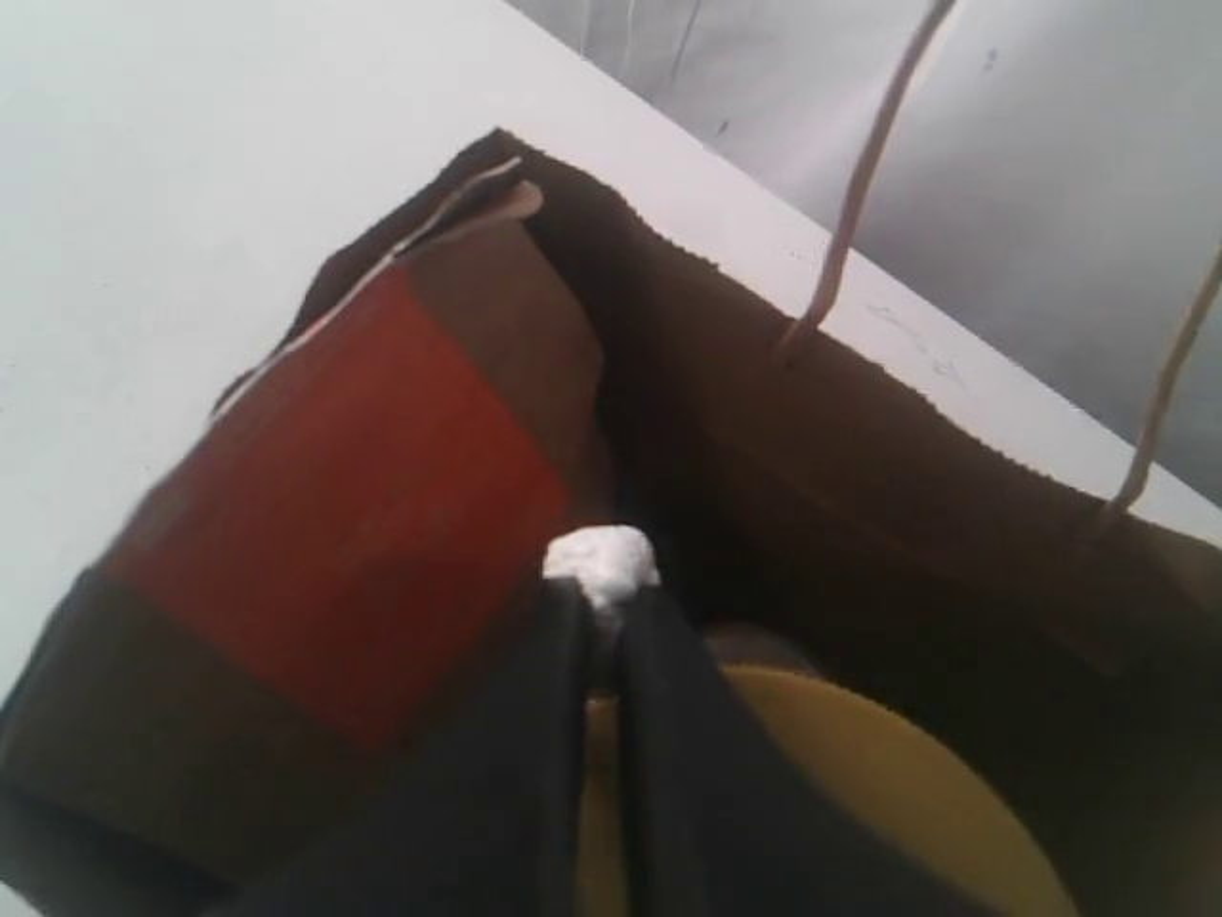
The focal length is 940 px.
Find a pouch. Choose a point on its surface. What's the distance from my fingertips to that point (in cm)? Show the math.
Where the fingertips would meet: pixel (604, 668), depth ≈ 12.0 cm
Pouch: pixel (365, 518), depth ≈ 16.4 cm
Forward = object depth - fingertip depth = 16.4 - 12.0 = 4.4 cm
Right of the fingertips ≈ -4.2 cm
Down from the fingertips ≈ -1.4 cm
Straight-line distance = √(forward² + right² + down²) = √(4.4² + (-4.2)² + (-1.4)²) = 6.2 cm
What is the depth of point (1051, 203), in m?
0.562
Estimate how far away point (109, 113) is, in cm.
51.5
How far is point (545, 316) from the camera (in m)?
0.185
